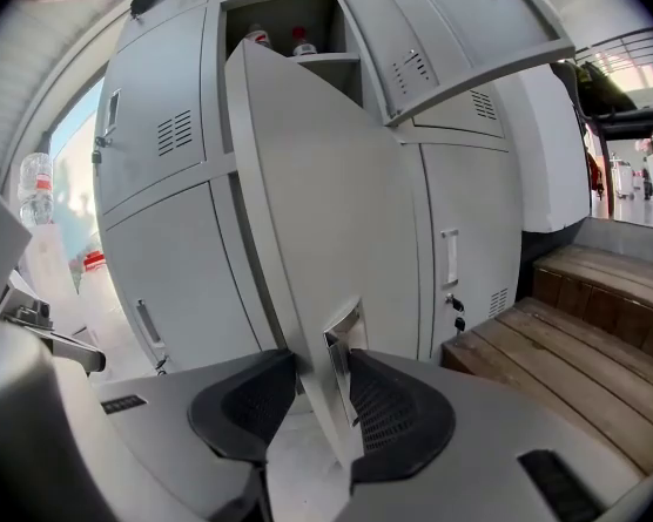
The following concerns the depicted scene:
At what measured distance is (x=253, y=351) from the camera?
0.285 m

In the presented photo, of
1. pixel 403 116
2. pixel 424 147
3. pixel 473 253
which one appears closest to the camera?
pixel 403 116

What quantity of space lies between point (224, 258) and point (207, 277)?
0.046 m

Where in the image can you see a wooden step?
[587,346]

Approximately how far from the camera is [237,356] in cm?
28.5

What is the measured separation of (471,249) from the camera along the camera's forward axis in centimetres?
28.7

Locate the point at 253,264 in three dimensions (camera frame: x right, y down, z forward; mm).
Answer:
(-111, 5, 258)

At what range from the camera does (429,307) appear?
0.303m

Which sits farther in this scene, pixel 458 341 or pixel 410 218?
pixel 458 341

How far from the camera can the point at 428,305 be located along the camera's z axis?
302 millimetres

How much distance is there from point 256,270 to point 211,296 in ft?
0.292

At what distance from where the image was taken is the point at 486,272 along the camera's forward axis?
30.5cm

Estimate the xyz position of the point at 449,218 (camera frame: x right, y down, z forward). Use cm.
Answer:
(21.4, -7.4, 26.9)

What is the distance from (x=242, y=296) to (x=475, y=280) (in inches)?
17.46

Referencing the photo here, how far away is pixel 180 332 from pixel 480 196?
0.626m

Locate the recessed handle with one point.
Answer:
(341, 331)

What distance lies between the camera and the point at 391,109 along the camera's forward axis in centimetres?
21.5

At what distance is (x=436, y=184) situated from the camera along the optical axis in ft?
0.833

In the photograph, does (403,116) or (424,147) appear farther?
(424,147)
